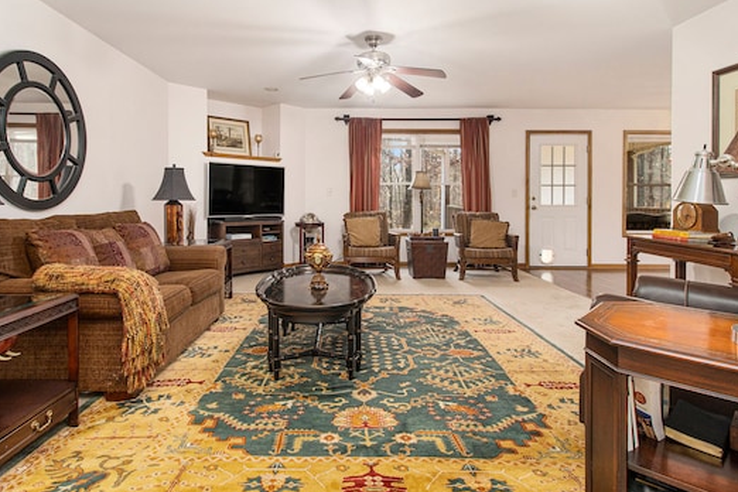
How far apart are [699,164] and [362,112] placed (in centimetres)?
602

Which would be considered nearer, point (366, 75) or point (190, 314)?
point (190, 314)

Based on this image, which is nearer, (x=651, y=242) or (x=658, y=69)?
(x=651, y=242)

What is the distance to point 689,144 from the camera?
389cm

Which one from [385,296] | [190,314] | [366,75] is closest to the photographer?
[190,314]

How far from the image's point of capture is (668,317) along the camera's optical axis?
1.48 meters

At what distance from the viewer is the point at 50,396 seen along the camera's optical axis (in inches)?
73.5

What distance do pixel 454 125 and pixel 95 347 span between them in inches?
243

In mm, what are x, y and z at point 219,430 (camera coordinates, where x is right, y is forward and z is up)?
(-702, 2019, -860)

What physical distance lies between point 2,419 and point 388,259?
465cm

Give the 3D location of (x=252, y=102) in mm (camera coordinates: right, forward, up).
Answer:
(-1812, 6514, 2222)

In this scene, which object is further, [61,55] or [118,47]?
[118,47]

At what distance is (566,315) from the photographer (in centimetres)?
426

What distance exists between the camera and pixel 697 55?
12.3 feet

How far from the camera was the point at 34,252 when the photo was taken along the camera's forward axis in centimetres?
242

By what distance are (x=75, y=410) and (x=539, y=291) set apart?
4807mm

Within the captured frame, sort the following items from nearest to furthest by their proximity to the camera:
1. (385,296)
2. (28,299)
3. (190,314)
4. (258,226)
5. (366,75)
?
(28,299)
(190,314)
(366,75)
(385,296)
(258,226)

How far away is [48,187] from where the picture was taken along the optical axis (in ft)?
10.4

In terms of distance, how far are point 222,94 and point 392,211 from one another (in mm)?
3222

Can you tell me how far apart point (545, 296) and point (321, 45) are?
3661 millimetres

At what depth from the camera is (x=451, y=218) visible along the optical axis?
7.26 metres

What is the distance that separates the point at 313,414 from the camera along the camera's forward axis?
7.20ft

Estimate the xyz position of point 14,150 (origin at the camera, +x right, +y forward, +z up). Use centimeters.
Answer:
(-245, 282, 66)
